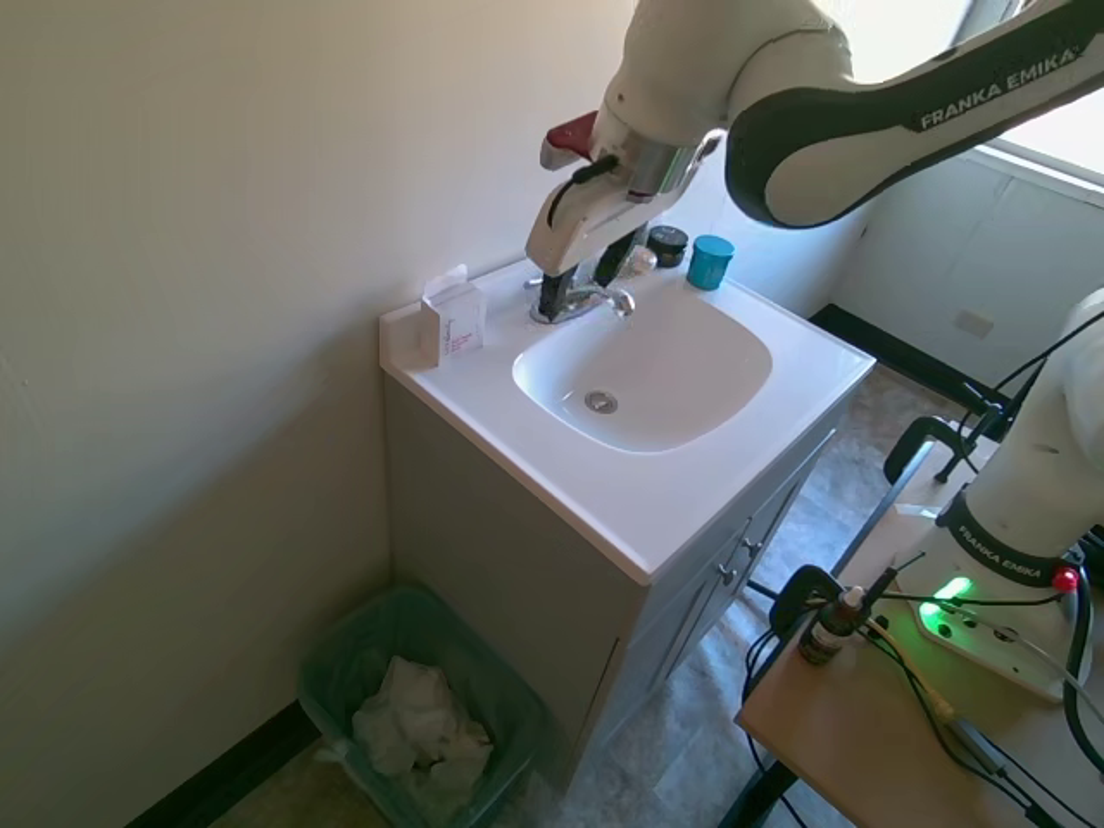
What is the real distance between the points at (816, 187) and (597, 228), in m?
0.195
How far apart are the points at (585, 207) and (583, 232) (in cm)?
3.5
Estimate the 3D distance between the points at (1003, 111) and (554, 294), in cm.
37.1
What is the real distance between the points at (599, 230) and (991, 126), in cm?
28.6
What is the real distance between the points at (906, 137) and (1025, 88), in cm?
6.7
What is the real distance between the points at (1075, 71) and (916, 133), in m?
0.088
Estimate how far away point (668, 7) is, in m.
0.454
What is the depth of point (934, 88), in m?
0.405
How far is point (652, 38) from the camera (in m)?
0.471
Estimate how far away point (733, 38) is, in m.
0.460
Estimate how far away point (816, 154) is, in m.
0.428
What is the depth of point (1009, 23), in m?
0.396
